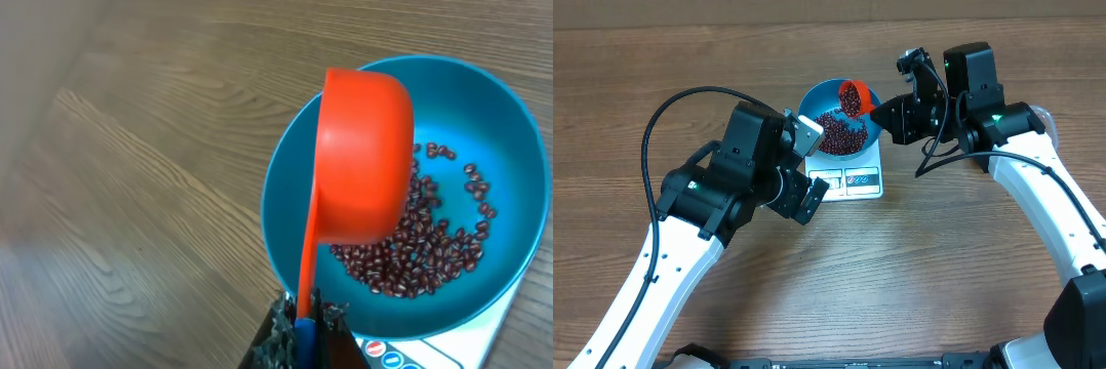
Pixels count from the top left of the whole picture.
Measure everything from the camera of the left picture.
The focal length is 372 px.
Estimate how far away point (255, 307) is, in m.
0.35
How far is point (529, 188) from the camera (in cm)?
19.5
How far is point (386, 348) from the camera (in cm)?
26.0
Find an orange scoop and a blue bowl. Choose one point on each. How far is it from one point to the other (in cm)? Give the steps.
Orange scoop: pixel (365, 152), depth ≈ 11.2 cm
Blue bowl: pixel (519, 141), depth ≈ 19.9 cm
Gap in the image plane ≈ 9.6 cm
Depth gap = 19.9 − 11.2 = 8.7 cm
Total distance = √(gap in the image plane² + depth gap²) = √(9.6² + 8.7²) = 13.0 cm
